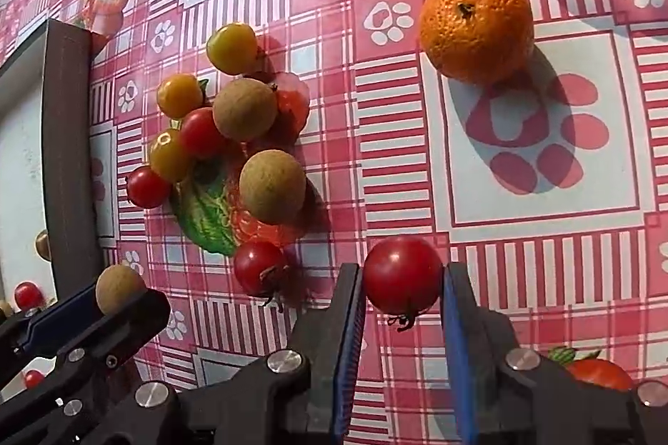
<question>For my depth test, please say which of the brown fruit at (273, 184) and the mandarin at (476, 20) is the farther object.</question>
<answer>The brown fruit.</answer>
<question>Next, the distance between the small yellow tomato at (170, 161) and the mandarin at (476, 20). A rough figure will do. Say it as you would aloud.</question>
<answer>Fourteen centimetres.</answer>
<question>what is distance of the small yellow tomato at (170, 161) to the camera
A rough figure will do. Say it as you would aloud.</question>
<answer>Seventeen centimetres.</answer>
